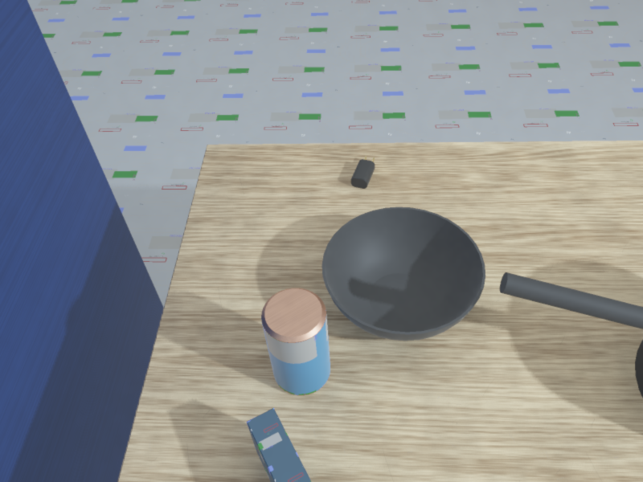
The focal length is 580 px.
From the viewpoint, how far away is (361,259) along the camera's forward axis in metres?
0.757

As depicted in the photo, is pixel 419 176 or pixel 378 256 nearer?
pixel 378 256

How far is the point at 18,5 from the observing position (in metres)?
0.776

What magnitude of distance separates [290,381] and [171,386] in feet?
0.483

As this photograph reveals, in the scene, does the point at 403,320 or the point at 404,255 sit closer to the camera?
the point at 403,320

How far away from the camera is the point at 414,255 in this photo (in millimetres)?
764

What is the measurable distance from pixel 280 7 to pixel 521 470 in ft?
7.925

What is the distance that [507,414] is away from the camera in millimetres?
633

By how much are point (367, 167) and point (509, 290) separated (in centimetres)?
35.9

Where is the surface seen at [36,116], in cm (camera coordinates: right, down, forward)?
(-39.9, -17.4, 81.9)

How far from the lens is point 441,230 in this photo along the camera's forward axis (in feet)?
2.431

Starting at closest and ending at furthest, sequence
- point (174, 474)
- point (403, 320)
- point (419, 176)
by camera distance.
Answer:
point (174, 474), point (403, 320), point (419, 176)

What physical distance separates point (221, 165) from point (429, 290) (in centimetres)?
39.3

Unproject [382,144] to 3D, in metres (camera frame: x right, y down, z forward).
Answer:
(0.098, -0.156, 0.939)

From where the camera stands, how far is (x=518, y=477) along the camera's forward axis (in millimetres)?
590

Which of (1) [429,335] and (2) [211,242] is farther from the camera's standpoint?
(2) [211,242]

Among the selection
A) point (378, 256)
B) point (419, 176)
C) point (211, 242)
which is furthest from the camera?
point (419, 176)

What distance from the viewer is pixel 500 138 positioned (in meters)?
1.951

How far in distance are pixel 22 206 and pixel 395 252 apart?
0.504 m

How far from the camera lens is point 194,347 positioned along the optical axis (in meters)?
0.708

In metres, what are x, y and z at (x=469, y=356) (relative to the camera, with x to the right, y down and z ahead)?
(0.173, 0.135, 0.682)

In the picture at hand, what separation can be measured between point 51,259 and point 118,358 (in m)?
0.308

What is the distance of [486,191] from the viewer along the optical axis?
2.812ft
